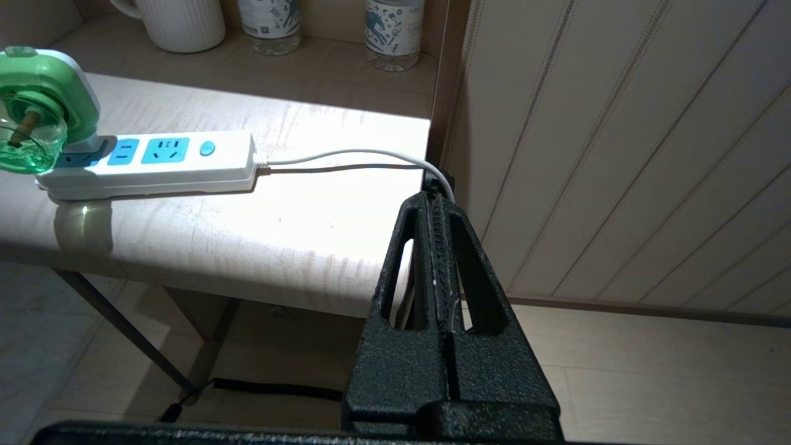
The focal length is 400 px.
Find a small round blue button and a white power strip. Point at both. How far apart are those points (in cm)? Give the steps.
Small round blue button: pixel (207, 147), depth: about 32.6 cm
White power strip: pixel (169, 162), depth: about 31.5 cm
Gap in the image plane: about 2.9 cm
Depth gap = 32.6 - 31.5 = 1.1 cm
Distance = sqrt(gap in the image plane^2 + depth gap^2) = sqrt(2.9^2 + 1.1^2) = 3.1 cm
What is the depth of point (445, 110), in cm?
39.6
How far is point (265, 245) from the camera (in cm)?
31.4
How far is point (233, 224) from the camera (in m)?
0.321
